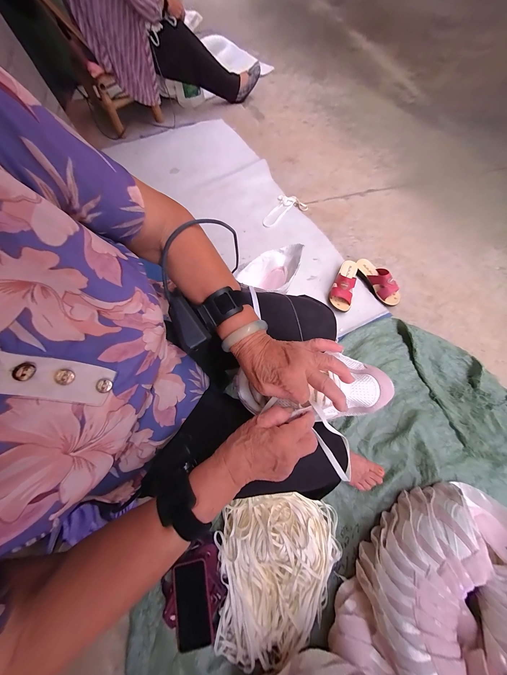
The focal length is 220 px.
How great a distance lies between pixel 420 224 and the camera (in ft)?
3.399

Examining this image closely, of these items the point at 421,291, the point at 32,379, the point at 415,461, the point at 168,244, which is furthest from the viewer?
the point at 421,291

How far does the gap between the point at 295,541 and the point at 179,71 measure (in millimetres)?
2105

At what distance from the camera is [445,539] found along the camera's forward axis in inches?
19.05

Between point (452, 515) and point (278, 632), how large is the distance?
0.483 m

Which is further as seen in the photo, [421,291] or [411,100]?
[411,100]

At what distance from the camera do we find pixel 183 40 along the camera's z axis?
1.114m

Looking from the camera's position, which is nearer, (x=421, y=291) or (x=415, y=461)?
(x=415, y=461)

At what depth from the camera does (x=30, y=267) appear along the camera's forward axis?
6.01 inches

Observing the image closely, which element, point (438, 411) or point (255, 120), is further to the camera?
point (255, 120)

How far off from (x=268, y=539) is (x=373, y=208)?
1.378 m

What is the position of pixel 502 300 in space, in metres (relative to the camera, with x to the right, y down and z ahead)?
(1.013, -0.149, 0.902)

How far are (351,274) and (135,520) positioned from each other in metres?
0.972

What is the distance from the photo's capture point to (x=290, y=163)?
3.978 feet

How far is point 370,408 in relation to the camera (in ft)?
1.026

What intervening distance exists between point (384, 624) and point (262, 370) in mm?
624

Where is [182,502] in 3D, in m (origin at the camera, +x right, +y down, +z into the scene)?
(-0.072, 0.167, 0.224)

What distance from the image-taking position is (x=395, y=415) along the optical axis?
0.714 meters

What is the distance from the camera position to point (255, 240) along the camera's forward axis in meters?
1.008

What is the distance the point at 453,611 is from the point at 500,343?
825 mm

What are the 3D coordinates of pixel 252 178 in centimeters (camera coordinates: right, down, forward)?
(-0.3, -84.6, 117.9)

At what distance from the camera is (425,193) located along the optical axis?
3.738ft

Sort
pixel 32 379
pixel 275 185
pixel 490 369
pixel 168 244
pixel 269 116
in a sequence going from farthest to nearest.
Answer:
pixel 269 116 > pixel 275 185 > pixel 490 369 > pixel 168 244 > pixel 32 379
